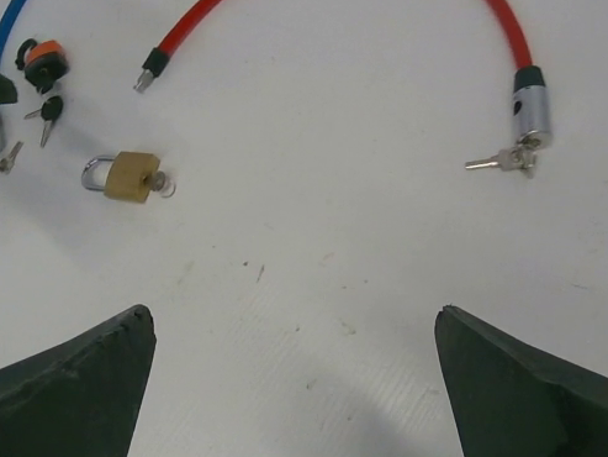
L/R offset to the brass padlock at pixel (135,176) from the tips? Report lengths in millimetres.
151 millimetres left
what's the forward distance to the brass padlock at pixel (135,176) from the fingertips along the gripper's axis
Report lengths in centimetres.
approx. 25.7 centimetres
